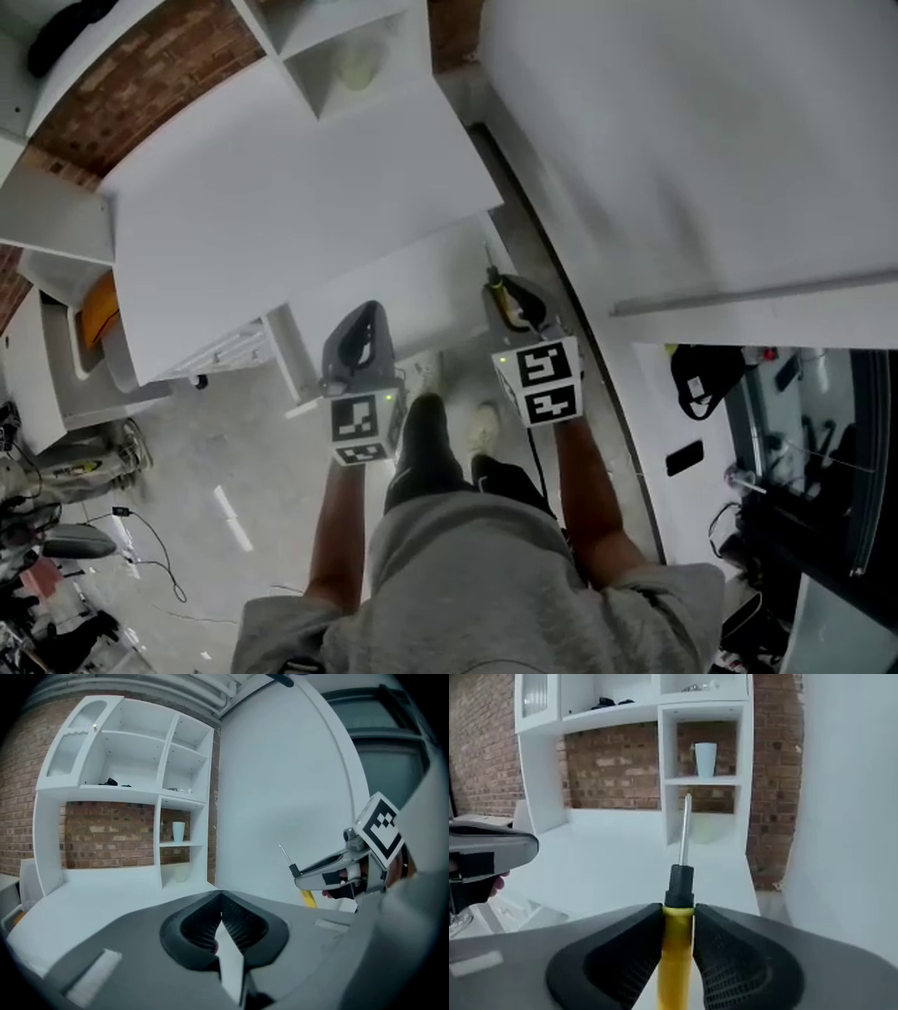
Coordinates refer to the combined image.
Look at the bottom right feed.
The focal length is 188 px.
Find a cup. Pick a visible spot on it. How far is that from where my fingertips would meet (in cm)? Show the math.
Where the fingertips would meet: at (671, 908), depth ~ 10.7 cm
Cup: at (707, 759), depth ~ 66.7 cm
Forward = object depth - fingertip depth = 66.7 - 10.7 = 56.0 cm
Right of the fingertips ~ 9.5 cm
Down from the fingertips ~ -27.5 cm
Total distance = sqrt(forward**2 + right**2 + down**2) = sqrt(56.0**2 + 9.5**2 + (-27.5)**2) = 63.1 cm
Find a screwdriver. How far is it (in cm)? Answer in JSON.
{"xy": [674, 971], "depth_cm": 10.1}
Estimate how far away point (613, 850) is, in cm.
71.8
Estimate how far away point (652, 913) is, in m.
0.099
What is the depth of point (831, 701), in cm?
52.6
